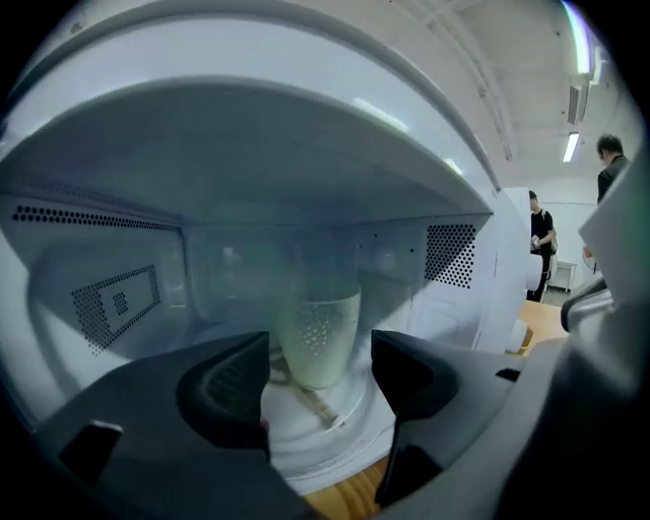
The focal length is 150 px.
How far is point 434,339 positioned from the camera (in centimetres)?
14.0

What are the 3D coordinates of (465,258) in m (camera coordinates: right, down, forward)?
(0.136, 0.001, 0.116)

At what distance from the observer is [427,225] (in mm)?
152

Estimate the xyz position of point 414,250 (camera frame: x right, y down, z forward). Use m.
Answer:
(0.110, -0.009, 0.169)

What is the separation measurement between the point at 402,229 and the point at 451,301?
0.10 meters

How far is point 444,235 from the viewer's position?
0.13 meters

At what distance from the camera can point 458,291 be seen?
0.395 feet

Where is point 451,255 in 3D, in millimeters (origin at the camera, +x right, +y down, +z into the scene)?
(127, -2, 127)

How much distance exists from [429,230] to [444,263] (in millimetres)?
41

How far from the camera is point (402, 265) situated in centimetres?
18.6

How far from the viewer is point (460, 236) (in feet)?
0.39

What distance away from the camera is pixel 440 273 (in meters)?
0.14

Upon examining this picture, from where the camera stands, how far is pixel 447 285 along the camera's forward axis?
131 mm

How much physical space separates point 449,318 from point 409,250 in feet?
0.29

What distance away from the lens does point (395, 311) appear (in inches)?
7.61

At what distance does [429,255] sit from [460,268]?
0.04m
